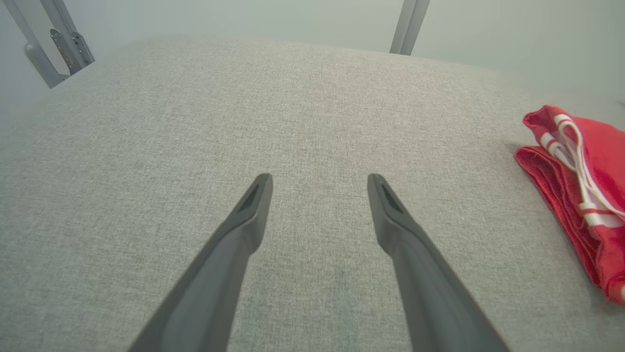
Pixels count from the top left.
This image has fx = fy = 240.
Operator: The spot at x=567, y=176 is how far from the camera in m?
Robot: ~0.172 meters
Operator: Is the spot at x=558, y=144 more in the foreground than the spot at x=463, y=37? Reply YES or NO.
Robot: YES
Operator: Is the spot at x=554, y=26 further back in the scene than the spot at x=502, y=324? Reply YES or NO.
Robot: YES
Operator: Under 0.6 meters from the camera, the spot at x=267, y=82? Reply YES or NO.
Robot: YES
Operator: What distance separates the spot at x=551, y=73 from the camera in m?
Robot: ~0.679 meters
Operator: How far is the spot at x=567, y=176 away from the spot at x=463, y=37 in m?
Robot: ~0.617 meters
